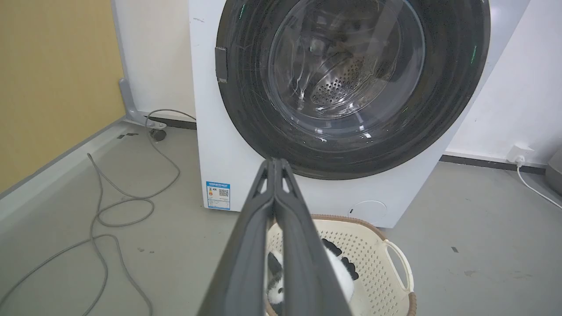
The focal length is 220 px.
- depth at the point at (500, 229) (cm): 78.2
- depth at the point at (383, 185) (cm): 59.3
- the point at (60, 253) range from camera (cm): 52.8
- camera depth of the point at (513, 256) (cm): 68.2
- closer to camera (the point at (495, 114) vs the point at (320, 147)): point at (320, 147)
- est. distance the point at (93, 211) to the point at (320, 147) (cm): 71.9
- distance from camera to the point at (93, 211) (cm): 64.9
